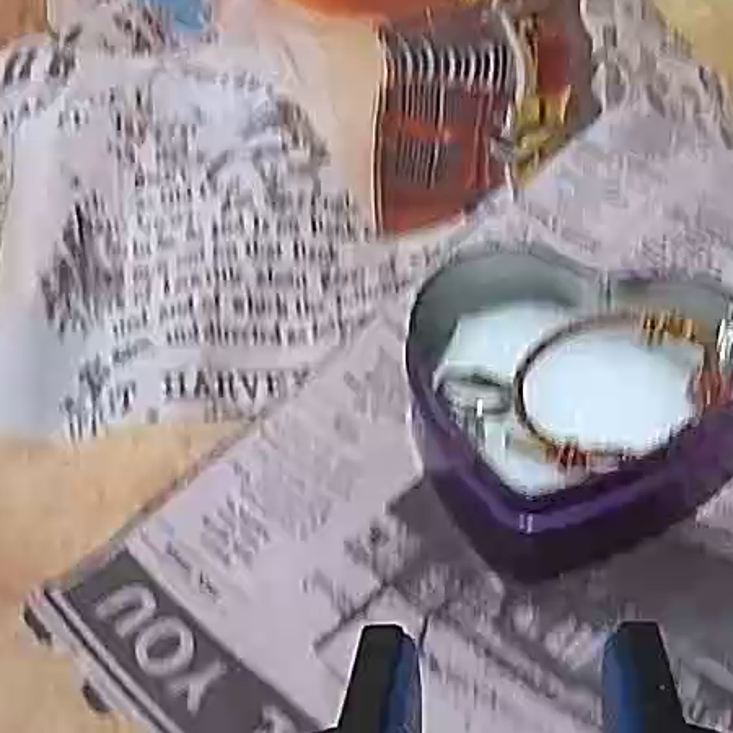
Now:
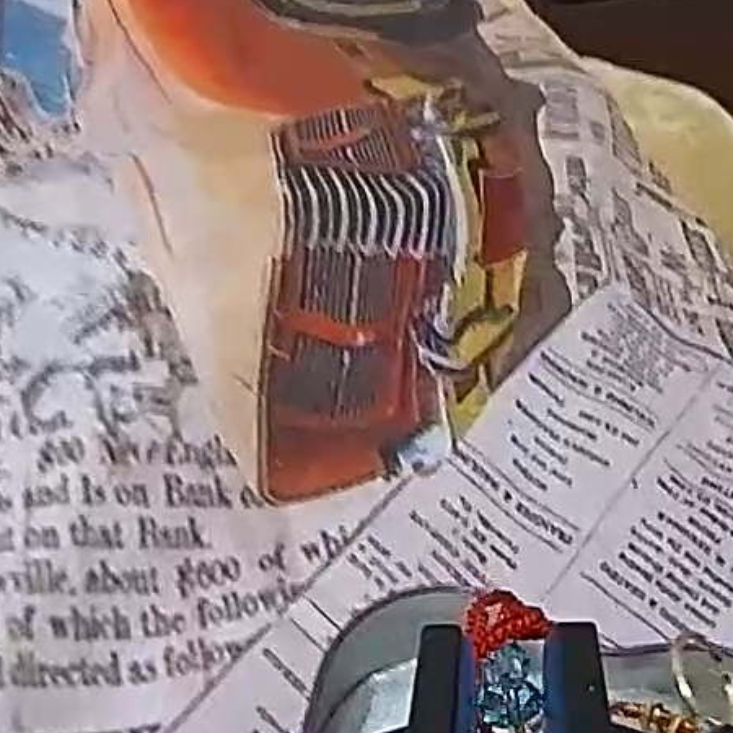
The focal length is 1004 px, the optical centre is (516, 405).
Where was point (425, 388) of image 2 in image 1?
[495, 167]
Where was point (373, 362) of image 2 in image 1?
[456, 151]
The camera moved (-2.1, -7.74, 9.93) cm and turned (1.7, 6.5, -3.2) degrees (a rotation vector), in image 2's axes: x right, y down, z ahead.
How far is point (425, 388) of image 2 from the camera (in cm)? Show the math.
Match in image 1: (495, 167)
Lens distortion: small
With the camera's turn undone = (495, 167) rotated by (-1.7, -6.5, 3.2) degrees = (393, 192)
Parallax in y = 192 - 388 = -196 px
Pixels from centre = 192 - 405 = -213 px
Depth = (focal length · move down - pixels from centre · move ahead) / parallax = (1004 · (-7.74) - (-213) · 9.93) / (-196) = (-7770.96 - (-2115.09)) / (-196) = -5655.87 / (-196) = 28.9 cm
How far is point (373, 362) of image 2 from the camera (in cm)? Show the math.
Match in image 1: (456, 151)
Lens distortion: small
With the camera's turn undone = (456, 151) rotated by (-1.7, -6.5, 3.2) degrees = (355, 173)
Parallax in y = 173 - 362 = -189 px
Pixels from centre = 173 - 405 = -232 px
Depth = (focal length · move down - pixels from centre · move ahead) / parallax = (1004 · (-7.74) - (-232) · 9.93) / (-189) = (-7770.96 - (-2303.76)) / (-189) = -5467.2 / (-189) = 28.9 cm
